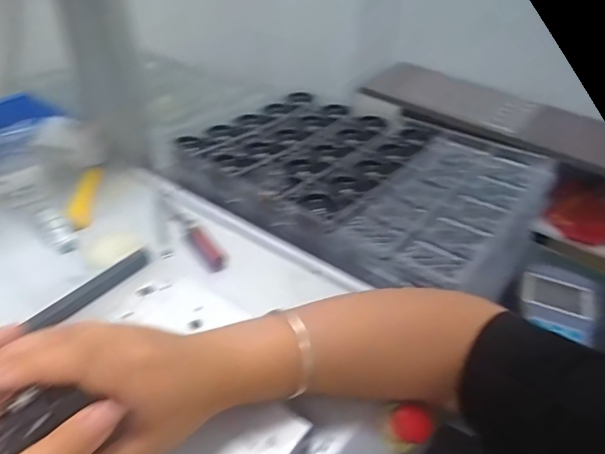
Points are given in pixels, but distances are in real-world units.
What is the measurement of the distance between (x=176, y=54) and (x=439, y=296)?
82.4cm

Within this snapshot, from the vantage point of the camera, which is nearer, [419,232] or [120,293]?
[120,293]

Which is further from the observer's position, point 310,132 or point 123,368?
point 310,132

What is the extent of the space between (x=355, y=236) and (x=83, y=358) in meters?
0.318

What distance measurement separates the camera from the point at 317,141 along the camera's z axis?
0.669 m

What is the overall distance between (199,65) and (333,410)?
31.84 inches

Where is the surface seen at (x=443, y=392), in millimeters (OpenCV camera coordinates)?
(112, 131, 389)

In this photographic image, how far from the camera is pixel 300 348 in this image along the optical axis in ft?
1.135

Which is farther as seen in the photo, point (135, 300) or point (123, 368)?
point (135, 300)

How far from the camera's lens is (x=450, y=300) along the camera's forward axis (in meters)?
0.401

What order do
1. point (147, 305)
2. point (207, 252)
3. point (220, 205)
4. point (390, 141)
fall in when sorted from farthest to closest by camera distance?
1. point (390, 141)
2. point (220, 205)
3. point (207, 252)
4. point (147, 305)

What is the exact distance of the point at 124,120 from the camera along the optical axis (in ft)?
2.040

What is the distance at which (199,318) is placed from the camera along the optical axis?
39.7 centimetres

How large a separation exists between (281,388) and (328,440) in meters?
0.061

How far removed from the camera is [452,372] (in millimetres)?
381

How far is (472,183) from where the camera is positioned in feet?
1.890

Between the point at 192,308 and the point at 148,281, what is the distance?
49mm

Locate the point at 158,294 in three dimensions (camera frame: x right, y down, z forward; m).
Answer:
(-0.122, 0.057, 0.416)

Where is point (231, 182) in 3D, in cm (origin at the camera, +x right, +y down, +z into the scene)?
(-8.3, -5.3, 57.7)

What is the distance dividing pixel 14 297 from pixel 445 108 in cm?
129.6

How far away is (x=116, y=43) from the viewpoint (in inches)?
22.21

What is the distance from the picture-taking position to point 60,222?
0.524 m

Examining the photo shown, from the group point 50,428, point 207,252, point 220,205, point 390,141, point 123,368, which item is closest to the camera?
point 50,428
